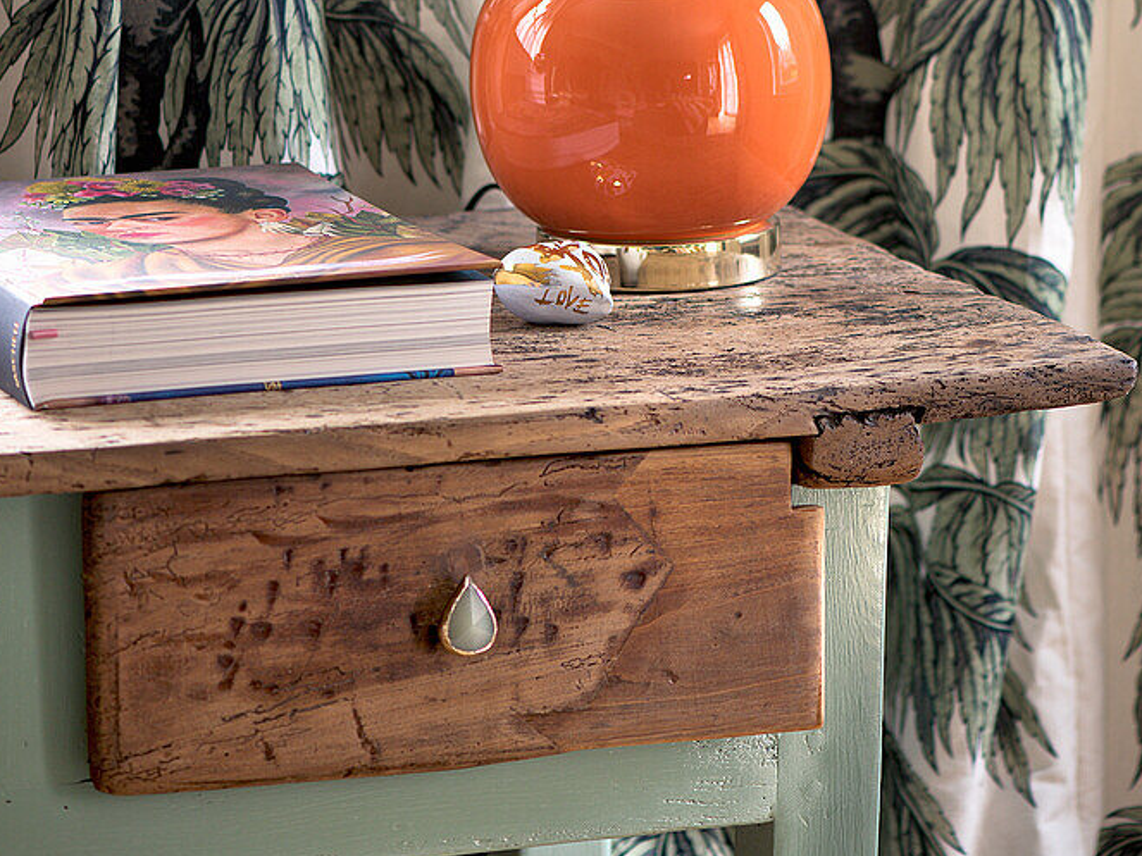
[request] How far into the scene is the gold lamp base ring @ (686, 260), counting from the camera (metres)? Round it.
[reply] ~1.92 metres
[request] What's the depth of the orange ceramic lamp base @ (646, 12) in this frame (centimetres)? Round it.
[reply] ~188 centimetres
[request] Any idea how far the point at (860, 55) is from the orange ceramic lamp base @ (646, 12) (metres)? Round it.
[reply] ~0.49 metres
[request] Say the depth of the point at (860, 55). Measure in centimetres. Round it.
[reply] ~234 centimetres
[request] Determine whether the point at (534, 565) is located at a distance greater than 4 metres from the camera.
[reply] no
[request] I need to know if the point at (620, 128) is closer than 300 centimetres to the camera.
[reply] yes
